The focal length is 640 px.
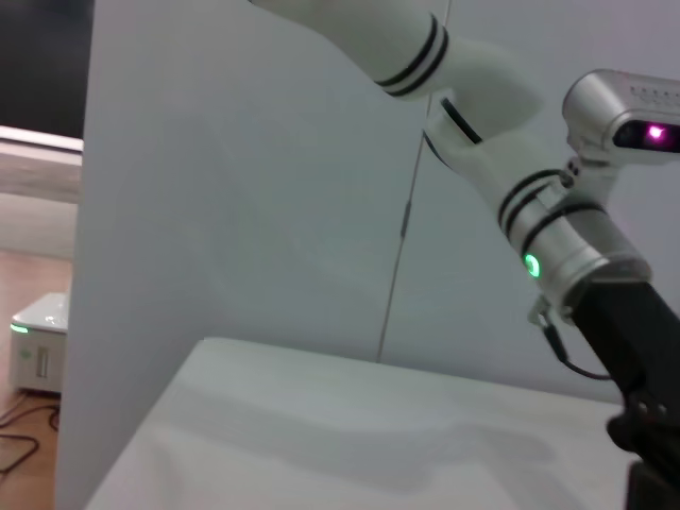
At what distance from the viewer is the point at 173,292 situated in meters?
0.812

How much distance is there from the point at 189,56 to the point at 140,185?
163 mm

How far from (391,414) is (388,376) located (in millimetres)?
105

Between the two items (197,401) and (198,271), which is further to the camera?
(198,271)

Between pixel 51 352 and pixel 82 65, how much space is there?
364.3cm

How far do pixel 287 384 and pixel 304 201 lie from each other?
225mm

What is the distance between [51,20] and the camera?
200.02 inches

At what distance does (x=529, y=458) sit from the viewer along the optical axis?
2.070 feet

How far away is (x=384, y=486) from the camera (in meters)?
0.530

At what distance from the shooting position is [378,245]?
0.802 metres

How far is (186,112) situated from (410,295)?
1.158 ft

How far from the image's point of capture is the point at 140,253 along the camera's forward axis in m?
0.801

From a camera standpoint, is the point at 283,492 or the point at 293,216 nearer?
the point at 283,492

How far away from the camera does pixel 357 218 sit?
79.4 centimetres

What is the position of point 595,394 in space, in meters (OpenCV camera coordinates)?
(0.326, 0.181, 0.852)

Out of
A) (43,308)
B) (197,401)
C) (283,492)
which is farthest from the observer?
(43,308)

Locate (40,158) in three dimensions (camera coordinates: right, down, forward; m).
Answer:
(-2.583, -0.828, 5.477)

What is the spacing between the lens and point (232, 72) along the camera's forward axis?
29.79 inches

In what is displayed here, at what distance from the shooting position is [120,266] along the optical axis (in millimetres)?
805

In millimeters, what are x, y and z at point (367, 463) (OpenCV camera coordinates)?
(17, 180, 563)

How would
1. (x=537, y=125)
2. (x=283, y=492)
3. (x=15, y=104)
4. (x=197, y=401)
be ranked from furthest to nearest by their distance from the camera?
(x=15, y=104), (x=537, y=125), (x=197, y=401), (x=283, y=492)

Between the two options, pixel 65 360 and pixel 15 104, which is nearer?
pixel 65 360

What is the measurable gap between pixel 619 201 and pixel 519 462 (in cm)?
36.6
